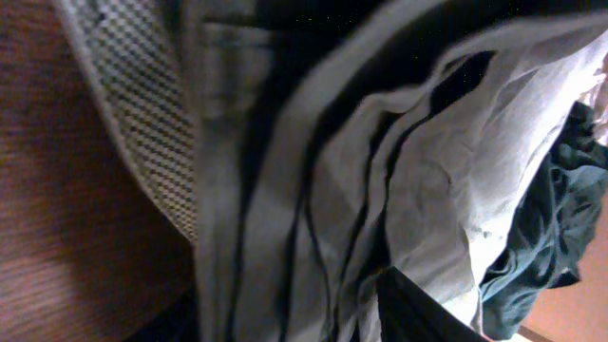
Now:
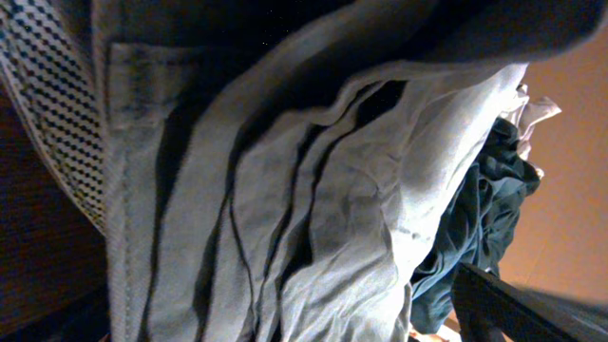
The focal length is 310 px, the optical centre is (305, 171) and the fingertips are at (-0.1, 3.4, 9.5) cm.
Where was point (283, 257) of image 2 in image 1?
[358, 259]
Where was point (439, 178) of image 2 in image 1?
[513, 169]
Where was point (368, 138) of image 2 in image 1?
[443, 125]
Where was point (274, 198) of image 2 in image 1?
[348, 194]
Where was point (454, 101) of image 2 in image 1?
[533, 80]
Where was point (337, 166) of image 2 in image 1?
[410, 158]
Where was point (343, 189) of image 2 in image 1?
[416, 184]
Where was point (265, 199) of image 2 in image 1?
[340, 194]
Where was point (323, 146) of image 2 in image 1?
[395, 137]
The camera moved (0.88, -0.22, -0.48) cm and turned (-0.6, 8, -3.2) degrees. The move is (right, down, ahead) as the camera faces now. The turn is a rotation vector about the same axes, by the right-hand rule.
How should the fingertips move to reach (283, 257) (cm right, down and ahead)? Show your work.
Match in image 1: (358, 259)
Lens distortion: small
Corrected for the turn = (358, 259) rotated by (0.6, -8, 3.2) degrees = (309, 256)
Parallax in x = 309 − 283 = 26 px
Pixels from centre = 309 − 305 = 4 px
Depth = (focal length × move right − pixels from centre × move ahead) ÷ parallax = (310 × 0.88 − 4 × (-0.48)) ÷ 26 = (272.8 − (-1.92)) ÷ 26 = 274.72 ÷ 26 = 10.6 cm
Right of the camera = (x − centre x) × depth ÷ focal length = (283 − 305) × 10.6 ÷ 310 = -0.8 cm
Down from the camera = (y − centre y) × depth ÷ focal length = (257 − 171) × 10.6 ÷ 310 = 2.9 cm
Offset = (right, down, depth) − fingertips = (-0.8, 2.9, 10.6) − (-0.1, 3.4, 9.5) = (-0.7, -0.5, 1.1) cm
Is that point where the fingertips would close? maybe
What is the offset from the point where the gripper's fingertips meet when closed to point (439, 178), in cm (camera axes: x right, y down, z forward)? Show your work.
Match in image 1: (513, 169)
Lens distortion: small, but the parallax is too slight for a reliable depth
Estimated depth ≈ 18.8 cm
Right of the camera = (x − centre x) × depth ÷ focal length = (439 − 305) × 18.8 ÷ 310 = 8.1 cm
Down from the camera = (y − centre y) × depth ÷ focal length = (178 − 171) × 18.8 ÷ 310 = 0.4 cm
Offset = (right, down, depth) − fingertips = (8.1, 0.4, 18.8) − (-0.1, 3.4, 9.5) = (8.2, -3.0, 9.3) cm
Is that point where the fingertips would close? no
